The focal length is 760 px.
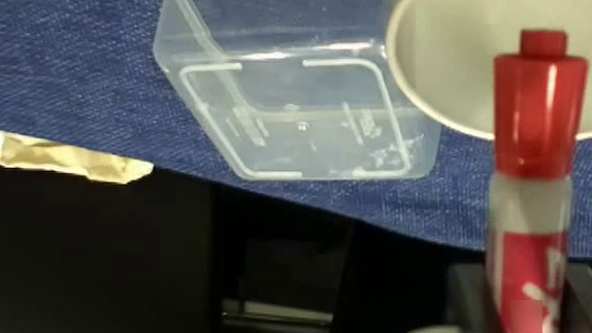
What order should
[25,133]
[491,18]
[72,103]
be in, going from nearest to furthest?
[491,18]
[72,103]
[25,133]

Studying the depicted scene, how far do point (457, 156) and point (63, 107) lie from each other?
259 mm

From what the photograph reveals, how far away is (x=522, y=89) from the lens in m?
0.145

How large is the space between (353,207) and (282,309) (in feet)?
6.946

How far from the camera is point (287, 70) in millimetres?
346

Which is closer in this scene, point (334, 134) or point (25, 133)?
point (334, 134)

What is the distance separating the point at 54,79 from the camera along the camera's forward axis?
0.493 meters

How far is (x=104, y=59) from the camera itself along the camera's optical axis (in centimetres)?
46.6

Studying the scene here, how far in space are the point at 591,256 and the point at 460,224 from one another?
121 mm

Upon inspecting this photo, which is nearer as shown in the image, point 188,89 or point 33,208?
point 188,89

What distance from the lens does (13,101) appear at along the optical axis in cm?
52.5

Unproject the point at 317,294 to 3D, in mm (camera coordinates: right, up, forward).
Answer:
(75, -445, 2612)

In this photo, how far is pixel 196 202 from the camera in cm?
93.6

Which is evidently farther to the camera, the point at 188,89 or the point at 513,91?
the point at 188,89

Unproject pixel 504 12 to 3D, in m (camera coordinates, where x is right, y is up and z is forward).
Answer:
(0.058, 0.043, 0.210)

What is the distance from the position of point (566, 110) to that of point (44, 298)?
75.9cm

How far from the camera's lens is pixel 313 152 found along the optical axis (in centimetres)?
40.3

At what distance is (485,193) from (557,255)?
1.247 ft

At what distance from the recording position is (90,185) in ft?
2.941

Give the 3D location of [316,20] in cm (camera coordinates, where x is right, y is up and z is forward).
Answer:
(1.0, 6.4, 33.8)

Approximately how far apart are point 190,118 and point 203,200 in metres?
0.443

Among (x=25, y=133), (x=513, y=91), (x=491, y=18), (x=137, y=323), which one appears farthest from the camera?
(x=137, y=323)

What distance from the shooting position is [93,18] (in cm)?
43.5
